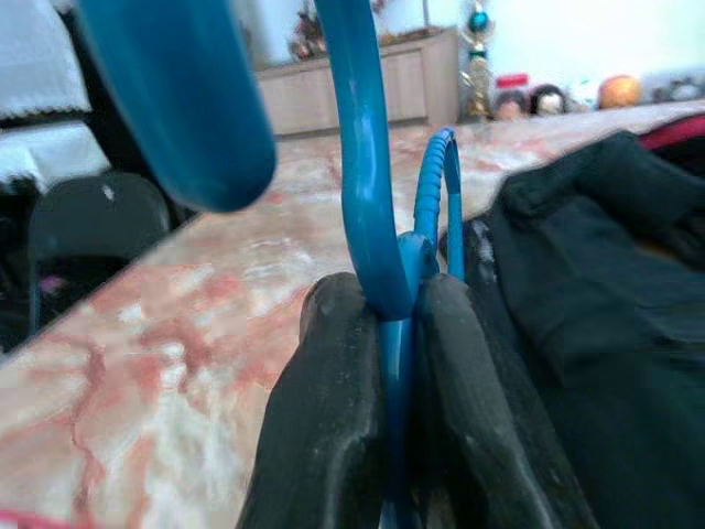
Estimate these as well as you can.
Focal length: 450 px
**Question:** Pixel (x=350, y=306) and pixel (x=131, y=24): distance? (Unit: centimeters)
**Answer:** about 5.2 centimeters

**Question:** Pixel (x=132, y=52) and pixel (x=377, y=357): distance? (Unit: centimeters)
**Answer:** about 5.6 centimeters

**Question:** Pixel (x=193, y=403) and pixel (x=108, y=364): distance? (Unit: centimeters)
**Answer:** about 11.0 centimeters

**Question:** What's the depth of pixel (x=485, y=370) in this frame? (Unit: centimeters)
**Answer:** about 6.1 centimeters

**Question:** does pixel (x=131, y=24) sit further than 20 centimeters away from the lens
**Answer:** no

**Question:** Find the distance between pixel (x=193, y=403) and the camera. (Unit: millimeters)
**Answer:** about 307 millimeters

